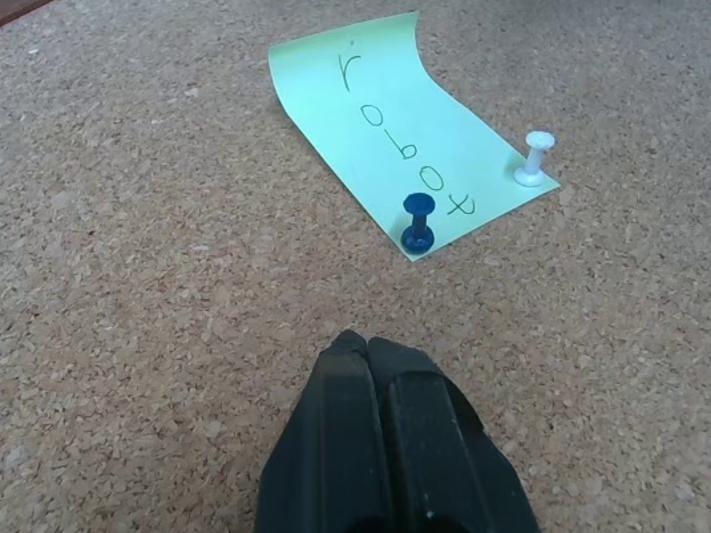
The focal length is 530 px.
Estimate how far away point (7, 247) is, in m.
0.123
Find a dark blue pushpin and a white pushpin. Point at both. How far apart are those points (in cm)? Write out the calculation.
Dark blue pushpin: at (419, 223), depth: about 12.0 cm
White pushpin: at (536, 157), depth: about 13.4 cm
Gap across the image: about 3.9 cm
Depth gap = 13.4 - 12.0 = 1.4 cm
Straight-line distance = sqrt(gap across the image^2 + depth gap^2) = sqrt(3.9^2 + 1.4^2) = 4.1 cm
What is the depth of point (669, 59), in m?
0.176
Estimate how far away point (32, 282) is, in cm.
11.8
